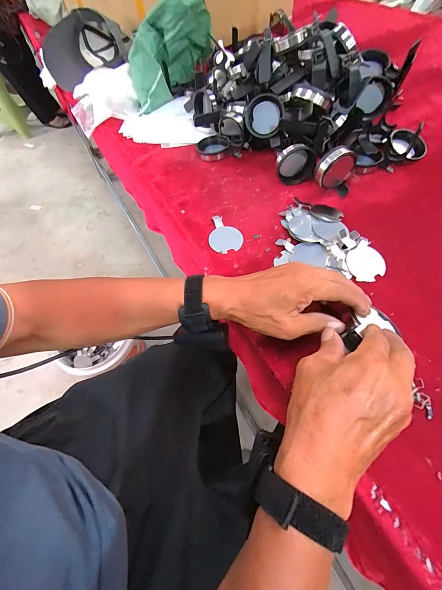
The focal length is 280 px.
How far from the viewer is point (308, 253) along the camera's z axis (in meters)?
0.430

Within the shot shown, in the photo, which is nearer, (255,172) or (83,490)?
(83,490)

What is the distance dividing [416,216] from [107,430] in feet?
1.907

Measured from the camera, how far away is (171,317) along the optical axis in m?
0.330

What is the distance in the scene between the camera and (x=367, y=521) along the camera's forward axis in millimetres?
293

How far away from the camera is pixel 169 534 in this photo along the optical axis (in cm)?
38.3

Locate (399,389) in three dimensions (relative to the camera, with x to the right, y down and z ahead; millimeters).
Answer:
(136, 71, 236)

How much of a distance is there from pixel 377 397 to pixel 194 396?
30.8 cm

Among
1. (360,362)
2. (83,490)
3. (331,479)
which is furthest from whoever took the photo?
(83,490)

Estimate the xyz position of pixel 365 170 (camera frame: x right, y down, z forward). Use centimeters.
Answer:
(26.5, -23.5, 52.2)

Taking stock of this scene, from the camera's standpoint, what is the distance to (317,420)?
0.232 meters

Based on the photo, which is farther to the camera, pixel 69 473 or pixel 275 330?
pixel 69 473

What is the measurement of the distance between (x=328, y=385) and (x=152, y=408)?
305 millimetres

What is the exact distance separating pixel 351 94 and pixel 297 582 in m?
0.632

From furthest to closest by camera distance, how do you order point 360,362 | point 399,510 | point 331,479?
1. point 399,510
2. point 360,362
3. point 331,479

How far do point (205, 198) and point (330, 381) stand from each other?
37.2cm

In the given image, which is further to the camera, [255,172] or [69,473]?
[255,172]

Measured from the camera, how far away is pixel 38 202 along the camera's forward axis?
155.7 cm

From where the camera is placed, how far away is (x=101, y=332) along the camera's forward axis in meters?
0.326

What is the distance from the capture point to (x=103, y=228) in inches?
54.82

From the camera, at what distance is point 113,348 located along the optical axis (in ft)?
2.990

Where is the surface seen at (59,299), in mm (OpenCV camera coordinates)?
(-183, 3, 312)

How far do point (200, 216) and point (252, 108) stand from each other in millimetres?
222
